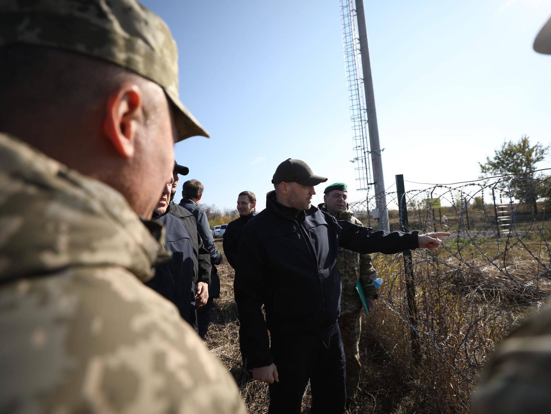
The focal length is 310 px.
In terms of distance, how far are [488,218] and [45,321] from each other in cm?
292

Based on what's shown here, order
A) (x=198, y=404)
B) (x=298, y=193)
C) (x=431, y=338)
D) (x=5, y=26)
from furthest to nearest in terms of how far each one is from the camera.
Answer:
1. (x=431, y=338)
2. (x=298, y=193)
3. (x=5, y=26)
4. (x=198, y=404)

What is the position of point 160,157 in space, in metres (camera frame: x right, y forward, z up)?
(-0.30, 0.83, 0.13)

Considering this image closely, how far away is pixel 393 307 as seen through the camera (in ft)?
13.7

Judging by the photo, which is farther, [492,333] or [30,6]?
[492,333]

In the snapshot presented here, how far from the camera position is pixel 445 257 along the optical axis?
383 centimetres

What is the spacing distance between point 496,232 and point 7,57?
16741 millimetres

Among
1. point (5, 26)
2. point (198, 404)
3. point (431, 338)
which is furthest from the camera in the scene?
point (431, 338)

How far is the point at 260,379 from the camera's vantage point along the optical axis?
2262mm

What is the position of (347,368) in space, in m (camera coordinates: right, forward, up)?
(0.80, 3.41, -1.78)

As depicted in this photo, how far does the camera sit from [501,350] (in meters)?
0.44

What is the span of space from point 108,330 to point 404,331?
4.05 metres

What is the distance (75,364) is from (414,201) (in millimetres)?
4028

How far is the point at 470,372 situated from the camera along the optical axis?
2.70 m

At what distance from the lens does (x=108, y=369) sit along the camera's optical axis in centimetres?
41

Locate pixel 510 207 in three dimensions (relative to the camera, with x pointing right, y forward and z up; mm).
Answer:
(2089, 2697, -2)

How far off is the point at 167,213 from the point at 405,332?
10.2ft

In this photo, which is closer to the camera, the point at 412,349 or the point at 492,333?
the point at 492,333

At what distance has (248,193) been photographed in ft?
18.3

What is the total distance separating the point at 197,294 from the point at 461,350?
8.65 feet

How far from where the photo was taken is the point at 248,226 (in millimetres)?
2613

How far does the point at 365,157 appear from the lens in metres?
12.6
